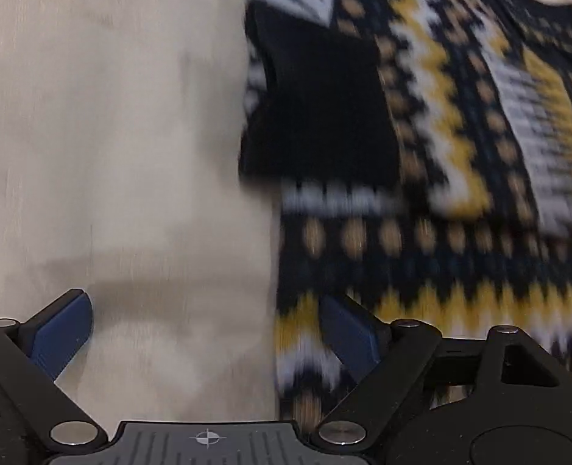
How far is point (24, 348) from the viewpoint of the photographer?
8.6cm

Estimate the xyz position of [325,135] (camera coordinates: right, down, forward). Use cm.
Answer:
(1.5, -3.6, 16.8)

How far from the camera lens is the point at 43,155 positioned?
0.137 meters

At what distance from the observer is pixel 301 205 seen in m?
0.167

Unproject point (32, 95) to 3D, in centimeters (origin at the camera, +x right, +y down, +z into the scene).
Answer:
(-8.9, -4.8, 13.9)

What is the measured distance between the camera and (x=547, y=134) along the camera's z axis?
8.98 inches

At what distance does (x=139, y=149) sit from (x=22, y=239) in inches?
2.03

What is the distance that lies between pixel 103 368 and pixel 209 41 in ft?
0.430

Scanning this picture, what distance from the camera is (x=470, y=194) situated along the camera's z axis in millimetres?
187

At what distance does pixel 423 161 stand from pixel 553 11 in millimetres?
279

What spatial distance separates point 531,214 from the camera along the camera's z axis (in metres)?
0.199

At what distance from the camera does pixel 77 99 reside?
0.479ft

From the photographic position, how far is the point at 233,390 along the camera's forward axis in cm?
14.2

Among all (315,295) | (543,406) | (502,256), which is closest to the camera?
(543,406)

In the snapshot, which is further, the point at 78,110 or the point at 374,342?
the point at 78,110

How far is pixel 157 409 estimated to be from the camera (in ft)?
0.432

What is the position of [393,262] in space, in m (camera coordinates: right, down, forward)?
(0.042, 0.012, 0.173)

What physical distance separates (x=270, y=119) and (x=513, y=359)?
0.365 ft

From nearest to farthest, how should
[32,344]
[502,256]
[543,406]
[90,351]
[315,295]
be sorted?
[543,406]
[32,344]
[90,351]
[315,295]
[502,256]

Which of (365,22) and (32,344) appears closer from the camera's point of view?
(32,344)

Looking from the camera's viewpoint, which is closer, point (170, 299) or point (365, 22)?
point (170, 299)

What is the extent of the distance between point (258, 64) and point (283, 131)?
0.035 meters

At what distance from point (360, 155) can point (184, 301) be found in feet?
0.282
